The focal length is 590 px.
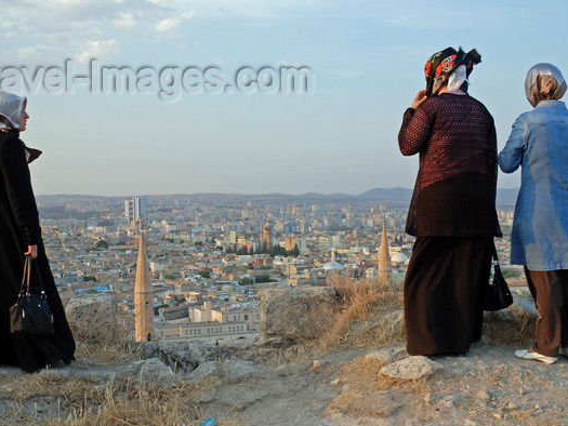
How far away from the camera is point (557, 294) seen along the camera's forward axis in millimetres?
4064

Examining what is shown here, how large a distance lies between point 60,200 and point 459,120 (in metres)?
45.1

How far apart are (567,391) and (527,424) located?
21.7 inches

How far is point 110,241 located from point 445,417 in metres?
25.9

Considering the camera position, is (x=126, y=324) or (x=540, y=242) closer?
(x=540, y=242)

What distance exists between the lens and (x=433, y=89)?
4.18 metres

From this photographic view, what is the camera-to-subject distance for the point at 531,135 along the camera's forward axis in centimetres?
409

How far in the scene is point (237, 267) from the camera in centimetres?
2218

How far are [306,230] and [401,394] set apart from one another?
35.0m

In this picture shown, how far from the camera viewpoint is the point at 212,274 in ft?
70.2

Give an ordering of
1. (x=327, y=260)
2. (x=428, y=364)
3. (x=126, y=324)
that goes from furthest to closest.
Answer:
(x=327, y=260)
(x=126, y=324)
(x=428, y=364)

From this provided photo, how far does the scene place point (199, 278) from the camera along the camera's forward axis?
1952 cm

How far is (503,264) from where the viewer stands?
5.50 meters

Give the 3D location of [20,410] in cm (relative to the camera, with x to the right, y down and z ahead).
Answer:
(-170, 128, 379)

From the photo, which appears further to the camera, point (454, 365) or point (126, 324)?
point (126, 324)

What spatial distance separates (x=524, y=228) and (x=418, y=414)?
5.31ft

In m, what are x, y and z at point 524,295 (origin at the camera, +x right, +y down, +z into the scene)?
(2.57, 0.89, 6.37)

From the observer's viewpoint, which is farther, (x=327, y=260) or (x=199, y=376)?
(x=327, y=260)

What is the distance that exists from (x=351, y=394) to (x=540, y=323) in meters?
1.44

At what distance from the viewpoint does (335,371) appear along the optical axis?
433 cm

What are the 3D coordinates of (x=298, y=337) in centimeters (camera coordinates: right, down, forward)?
(15, 129, 612)

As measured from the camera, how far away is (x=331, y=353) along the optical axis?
201 inches

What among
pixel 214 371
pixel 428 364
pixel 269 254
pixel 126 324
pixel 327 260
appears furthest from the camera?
pixel 269 254
